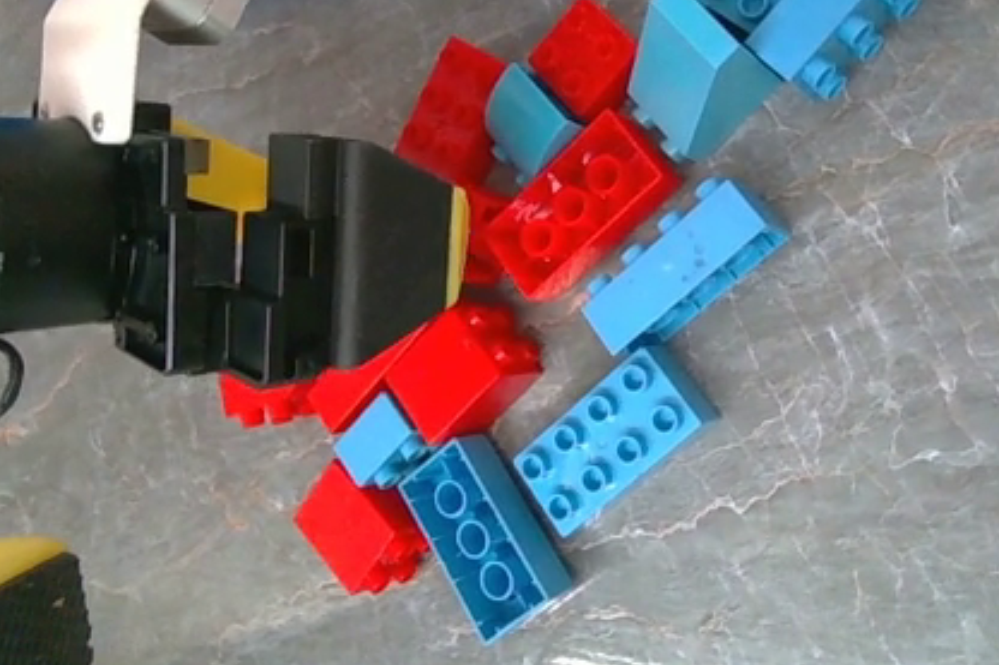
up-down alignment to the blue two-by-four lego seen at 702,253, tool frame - 5.9 centimeters down
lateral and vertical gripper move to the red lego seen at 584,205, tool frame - 1.4 centimeters to the right, 6.2 centimeters down
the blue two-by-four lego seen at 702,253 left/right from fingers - 4.8 centimeters to the right
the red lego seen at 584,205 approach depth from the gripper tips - 22.5 centimeters
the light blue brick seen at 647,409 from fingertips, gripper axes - 3.3 centimeters to the right, 11.1 centimeters down, 17.6 centimeters forward
